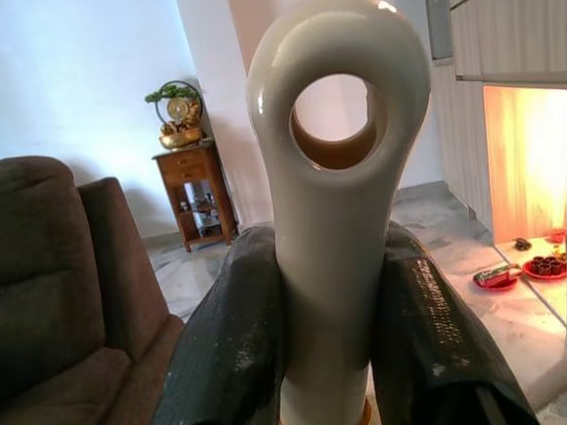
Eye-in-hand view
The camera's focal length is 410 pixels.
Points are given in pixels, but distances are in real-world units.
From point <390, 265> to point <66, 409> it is 87 cm.
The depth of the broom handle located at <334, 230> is 6 cm.
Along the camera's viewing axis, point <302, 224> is 7 cm out.
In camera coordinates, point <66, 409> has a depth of 75 cm.
